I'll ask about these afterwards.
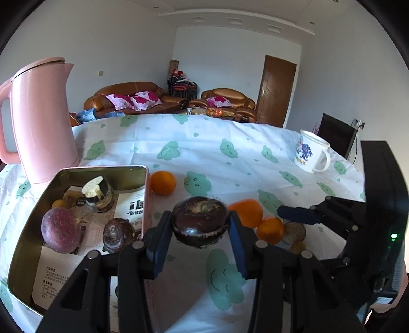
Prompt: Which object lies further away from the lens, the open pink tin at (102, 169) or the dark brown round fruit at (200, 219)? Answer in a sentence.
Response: Of the open pink tin at (102, 169) and the dark brown round fruit at (200, 219), the more remote from the camera is the open pink tin.

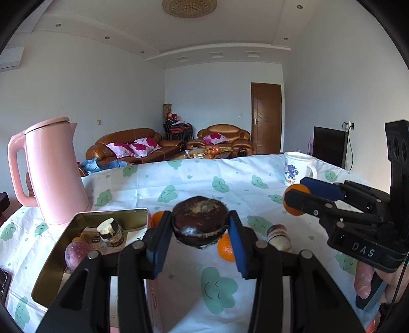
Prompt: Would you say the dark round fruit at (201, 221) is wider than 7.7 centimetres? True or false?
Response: false

